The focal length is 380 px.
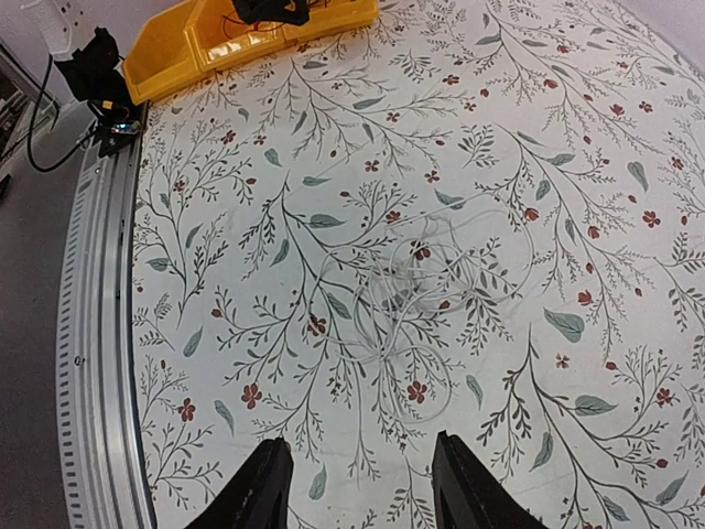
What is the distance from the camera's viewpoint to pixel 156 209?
1.223ft

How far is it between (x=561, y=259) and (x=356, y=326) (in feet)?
0.53

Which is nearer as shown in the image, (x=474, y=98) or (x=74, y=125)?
(x=474, y=98)

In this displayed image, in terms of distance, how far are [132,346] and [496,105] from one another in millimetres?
416

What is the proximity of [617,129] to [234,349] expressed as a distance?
15.61 inches

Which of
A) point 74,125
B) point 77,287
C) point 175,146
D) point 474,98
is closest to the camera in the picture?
point 474,98

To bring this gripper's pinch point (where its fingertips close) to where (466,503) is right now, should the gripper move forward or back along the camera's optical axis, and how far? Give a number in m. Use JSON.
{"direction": "back", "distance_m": 0.027}

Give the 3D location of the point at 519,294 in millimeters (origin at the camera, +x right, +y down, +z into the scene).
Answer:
(117, 23, 248)

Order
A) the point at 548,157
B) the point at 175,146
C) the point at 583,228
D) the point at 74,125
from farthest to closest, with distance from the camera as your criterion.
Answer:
the point at 74,125 > the point at 175,146 > the point at 548,157 > the point at 583,228

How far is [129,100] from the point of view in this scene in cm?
45.9

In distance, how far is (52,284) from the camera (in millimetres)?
375

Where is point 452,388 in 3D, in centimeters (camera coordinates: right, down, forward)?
(6.5, 8.4, 23.4)

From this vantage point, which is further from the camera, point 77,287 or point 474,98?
point 77,287

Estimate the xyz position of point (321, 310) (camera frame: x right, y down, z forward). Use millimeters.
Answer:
(-25, 36, 279)

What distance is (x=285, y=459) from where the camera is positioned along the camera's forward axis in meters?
0.24

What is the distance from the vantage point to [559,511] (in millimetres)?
181

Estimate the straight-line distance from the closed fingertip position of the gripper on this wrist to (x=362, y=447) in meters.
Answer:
0.16

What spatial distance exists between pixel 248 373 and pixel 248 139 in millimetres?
244

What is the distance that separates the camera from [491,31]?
1.218 ft

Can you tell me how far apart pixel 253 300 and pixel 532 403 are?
8.78 inches

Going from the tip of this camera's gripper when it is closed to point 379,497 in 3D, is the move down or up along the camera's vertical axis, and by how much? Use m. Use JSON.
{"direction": "down", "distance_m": 0.103}

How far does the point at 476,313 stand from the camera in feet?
0.82

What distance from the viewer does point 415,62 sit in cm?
37.2

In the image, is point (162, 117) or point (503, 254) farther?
point (162, 117)

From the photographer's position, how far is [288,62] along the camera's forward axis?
427 mm

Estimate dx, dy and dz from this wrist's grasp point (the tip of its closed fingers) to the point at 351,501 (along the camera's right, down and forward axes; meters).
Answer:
(-0.003, 0.108, 0.124)

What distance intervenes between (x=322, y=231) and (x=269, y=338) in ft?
0.32
